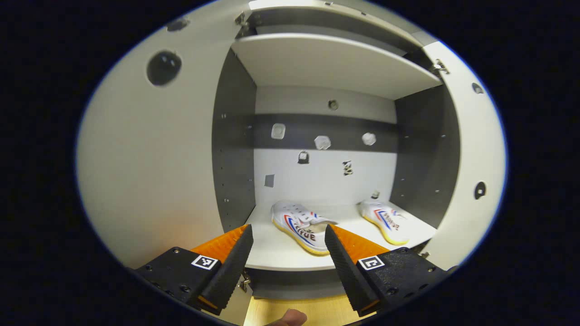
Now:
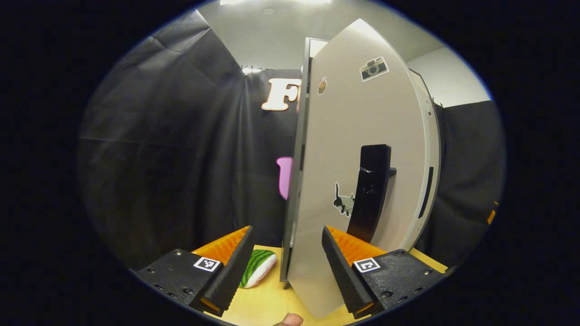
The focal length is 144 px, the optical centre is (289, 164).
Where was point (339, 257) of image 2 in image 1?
on the gripper
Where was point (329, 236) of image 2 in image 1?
on the gripper
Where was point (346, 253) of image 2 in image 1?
on the gripper
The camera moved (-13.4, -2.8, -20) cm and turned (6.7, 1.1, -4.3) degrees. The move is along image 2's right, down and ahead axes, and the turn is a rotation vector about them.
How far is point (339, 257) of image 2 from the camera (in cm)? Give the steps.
Match in image 1: it moves with the camera, so can't triangulate
Depth by eye ≈ 7.7 cm
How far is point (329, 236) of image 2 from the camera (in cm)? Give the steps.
Match in image 1: it moves with the camera, so can't triangulate
Depth by eye ≈ 11.6 cm
